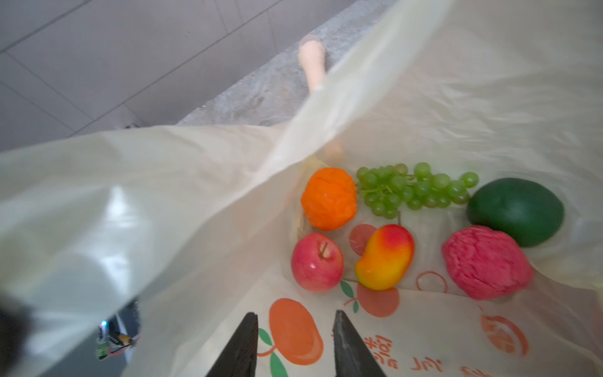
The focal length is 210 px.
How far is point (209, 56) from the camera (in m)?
0.433
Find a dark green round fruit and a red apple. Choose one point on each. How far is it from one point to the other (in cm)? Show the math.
Dark green round fruit: at (513, 206), depth: about 21.3 cm
Red apple: at (317, 261), depth: about 22.5 cm
Gap across the image: about 20.5 cm
Depth gap = 22.5 - 21.3 = 1.2 cm
Straight-line distance = sqrt(gap across the image^2 + depth gap^2) = sqrt(20.5^2 + 1.2^2) = 20.5 cm
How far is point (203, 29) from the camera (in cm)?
39.7
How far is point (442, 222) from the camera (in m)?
0.274
